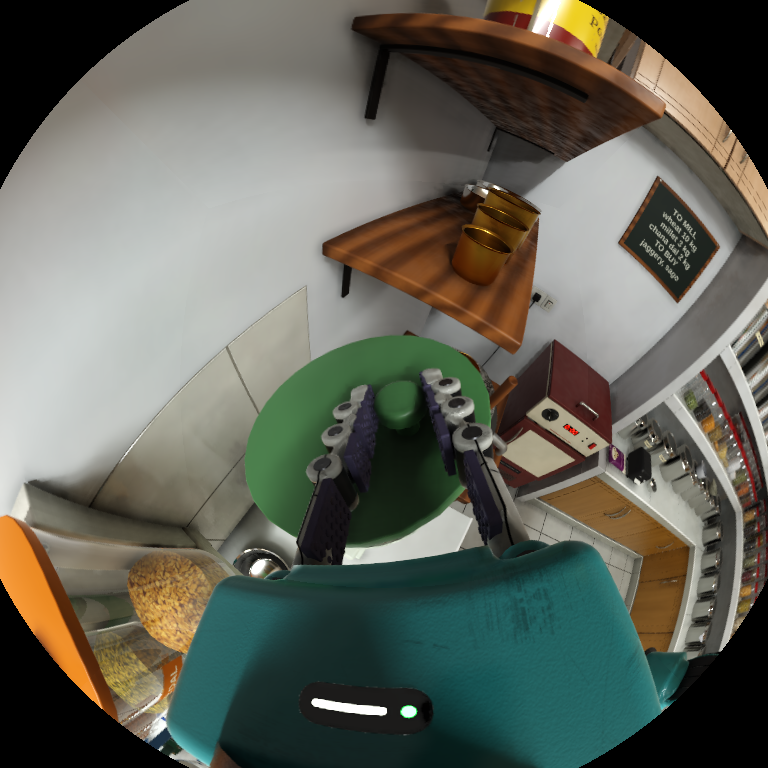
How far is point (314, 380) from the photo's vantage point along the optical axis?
0.244 meters

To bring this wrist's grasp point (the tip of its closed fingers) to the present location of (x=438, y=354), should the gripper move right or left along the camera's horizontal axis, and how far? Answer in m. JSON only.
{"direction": "right", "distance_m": 0.038}

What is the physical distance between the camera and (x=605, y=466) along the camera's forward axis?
928mm

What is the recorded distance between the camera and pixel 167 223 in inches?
4.90

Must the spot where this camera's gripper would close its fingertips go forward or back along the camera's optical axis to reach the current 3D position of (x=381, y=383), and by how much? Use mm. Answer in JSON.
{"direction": "forward", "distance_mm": 64}

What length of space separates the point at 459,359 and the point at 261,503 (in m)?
0.188

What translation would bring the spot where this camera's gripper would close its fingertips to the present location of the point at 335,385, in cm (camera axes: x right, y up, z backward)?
(-5.2, 1.2, -7.9)

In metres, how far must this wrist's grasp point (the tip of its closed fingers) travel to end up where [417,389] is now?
0.015

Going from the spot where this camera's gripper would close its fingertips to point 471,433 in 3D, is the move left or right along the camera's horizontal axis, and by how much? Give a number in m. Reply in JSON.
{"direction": "right", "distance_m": 0.022}

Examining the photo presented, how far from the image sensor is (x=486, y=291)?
1.057 feet

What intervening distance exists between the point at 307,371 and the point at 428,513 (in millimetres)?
188

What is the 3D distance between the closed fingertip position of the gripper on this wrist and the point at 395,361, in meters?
0.087

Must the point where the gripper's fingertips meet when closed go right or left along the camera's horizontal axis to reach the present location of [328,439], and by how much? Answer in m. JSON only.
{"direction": "left", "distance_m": 0.034}

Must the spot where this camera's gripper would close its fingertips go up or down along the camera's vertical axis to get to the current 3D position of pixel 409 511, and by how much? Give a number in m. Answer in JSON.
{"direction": "down", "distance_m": 0.055}

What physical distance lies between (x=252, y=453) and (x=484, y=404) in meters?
0.185

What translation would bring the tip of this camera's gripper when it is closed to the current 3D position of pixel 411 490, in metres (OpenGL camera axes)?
(0.006, -0.046, 0.012)

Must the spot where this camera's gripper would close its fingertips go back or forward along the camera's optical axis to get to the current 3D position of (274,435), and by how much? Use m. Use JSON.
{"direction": "forward", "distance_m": 0.053}

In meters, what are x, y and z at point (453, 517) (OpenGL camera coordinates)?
(0.205, -0.393, -0.677)

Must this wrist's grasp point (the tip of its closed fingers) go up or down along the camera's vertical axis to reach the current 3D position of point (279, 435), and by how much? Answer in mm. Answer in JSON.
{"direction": "down", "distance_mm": 29}

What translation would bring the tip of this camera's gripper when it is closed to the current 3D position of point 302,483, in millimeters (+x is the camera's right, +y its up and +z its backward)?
(-64, -53, -10)
